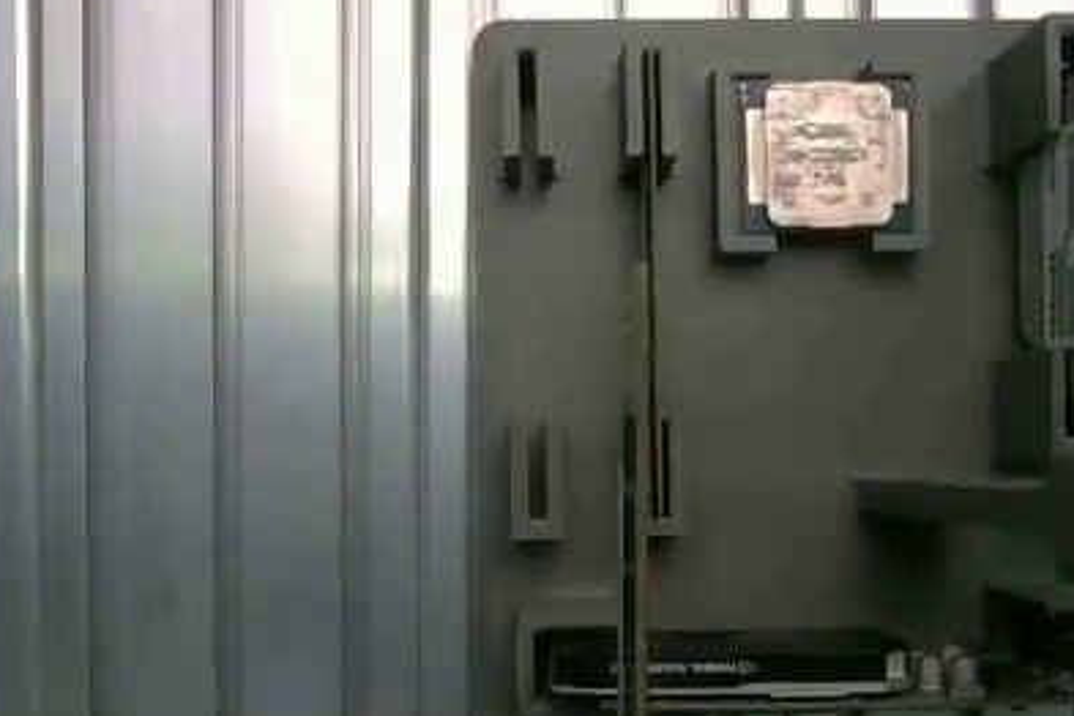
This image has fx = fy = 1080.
Operator: I'm about to grab the processor chip at (832, 135). How wide is it? Tell me briefly.
Robot: The processor chip at (832, 135) has a width of 4.5 centimetres.
Operator: depth from camera for the processor chip at (832, 135)
Use a full sentence.
Robot: As far as I can tell, the processor chip at (832, 135) is 32.2 centimetres from the camera.
